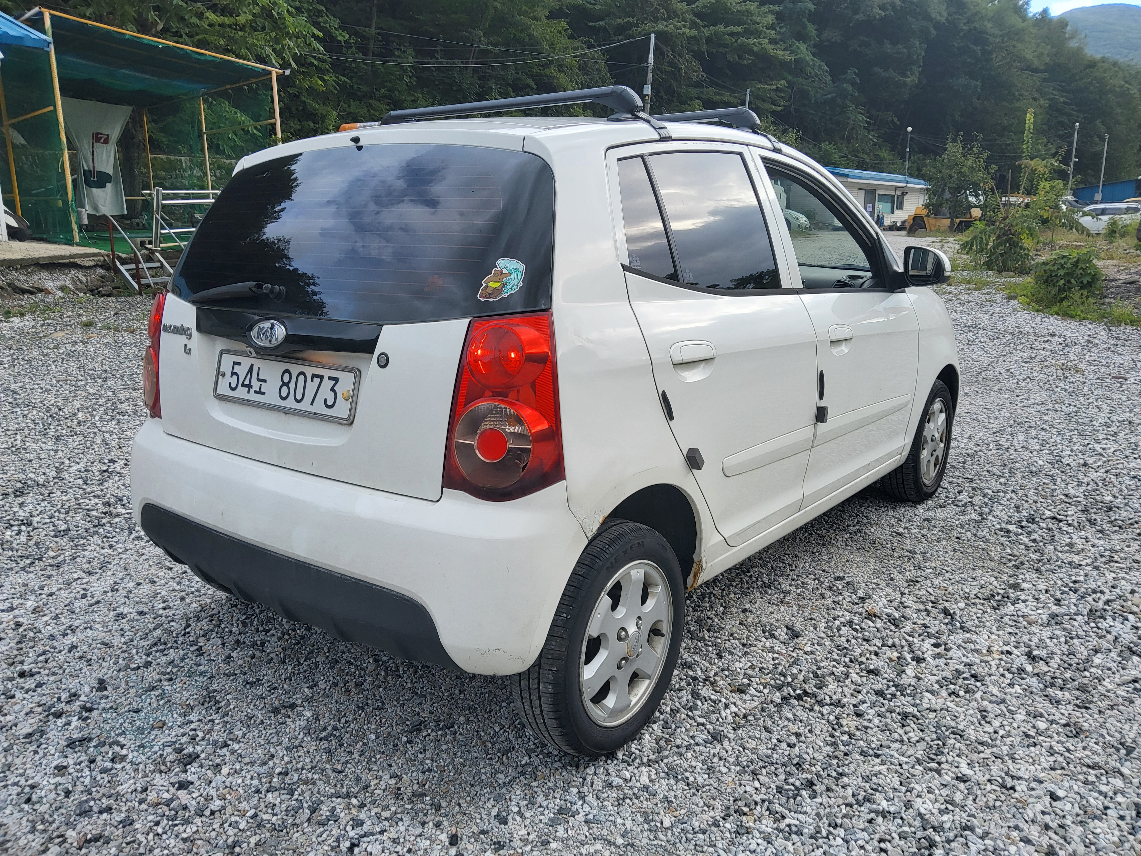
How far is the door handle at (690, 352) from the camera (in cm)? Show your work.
Opposite edges: (670, 354), (714, 348)
Physical size ≈ 10.5 cm
Size in pixels = √((714 - 670)² + (354 - 348)²) = 44 px
Focal length ≈ 860 px
Distance = focal length · physical size / size in pixels = 860 · 10.5 / 44 = 205.2 cm
